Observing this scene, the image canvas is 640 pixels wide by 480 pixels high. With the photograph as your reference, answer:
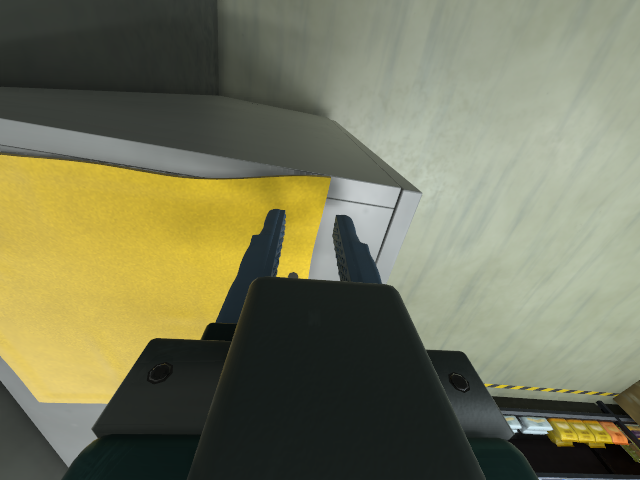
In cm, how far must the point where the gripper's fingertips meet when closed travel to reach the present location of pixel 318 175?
4.1

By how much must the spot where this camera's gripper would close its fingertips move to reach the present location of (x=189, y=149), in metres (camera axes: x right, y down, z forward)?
(-0.087, -0.054, 0.009)

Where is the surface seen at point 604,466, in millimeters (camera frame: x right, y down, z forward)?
(2306, 1835, 1984)

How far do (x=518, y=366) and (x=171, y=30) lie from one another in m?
2.577

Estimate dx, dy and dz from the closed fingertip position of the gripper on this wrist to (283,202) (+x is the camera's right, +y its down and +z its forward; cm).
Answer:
(-2.1, -1.8, 2.3)

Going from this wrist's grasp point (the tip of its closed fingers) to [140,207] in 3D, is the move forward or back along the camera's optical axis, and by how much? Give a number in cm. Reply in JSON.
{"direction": "forward", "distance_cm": 2.1}

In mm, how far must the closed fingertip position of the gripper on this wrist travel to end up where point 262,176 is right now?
52

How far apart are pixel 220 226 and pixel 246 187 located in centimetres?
4.2

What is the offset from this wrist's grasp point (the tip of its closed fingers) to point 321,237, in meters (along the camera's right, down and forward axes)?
(0.008, 0.009, 0.044)

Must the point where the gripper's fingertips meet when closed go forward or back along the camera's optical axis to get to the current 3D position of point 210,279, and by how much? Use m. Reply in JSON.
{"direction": "forward", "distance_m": 0.058}

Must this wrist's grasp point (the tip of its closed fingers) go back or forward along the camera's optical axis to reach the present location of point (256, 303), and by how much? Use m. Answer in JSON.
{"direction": "back", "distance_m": 0.125}

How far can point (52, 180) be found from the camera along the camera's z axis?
0.176 meters

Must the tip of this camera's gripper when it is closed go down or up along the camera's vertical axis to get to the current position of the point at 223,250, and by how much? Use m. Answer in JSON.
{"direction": "down", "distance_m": 0.021}

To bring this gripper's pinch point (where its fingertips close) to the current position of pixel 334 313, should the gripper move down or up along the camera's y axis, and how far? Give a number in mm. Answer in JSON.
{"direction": "down", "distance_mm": 24}

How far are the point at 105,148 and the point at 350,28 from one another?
3.034ft

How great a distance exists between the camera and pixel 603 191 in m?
1.123

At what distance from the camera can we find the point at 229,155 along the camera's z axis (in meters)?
0.182

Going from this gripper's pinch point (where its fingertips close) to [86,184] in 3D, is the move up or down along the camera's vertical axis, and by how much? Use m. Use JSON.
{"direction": "up", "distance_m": 0.029}

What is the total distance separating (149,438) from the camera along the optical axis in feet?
0.139

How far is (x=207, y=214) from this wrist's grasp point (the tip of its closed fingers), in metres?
0.086
